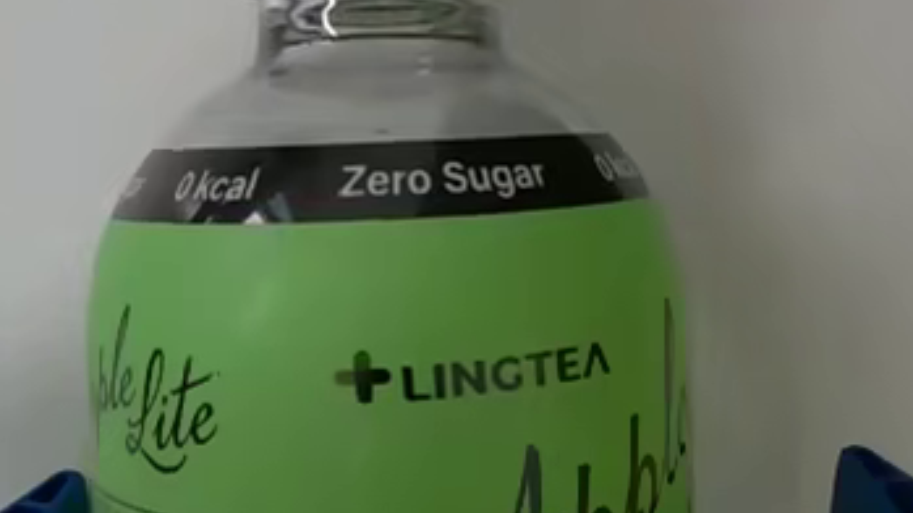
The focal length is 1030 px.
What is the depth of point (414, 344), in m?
0.083
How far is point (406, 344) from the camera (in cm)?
8.3
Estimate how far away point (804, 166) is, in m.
0.151
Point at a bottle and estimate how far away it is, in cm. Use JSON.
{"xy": [393, 506], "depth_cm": 8.3}
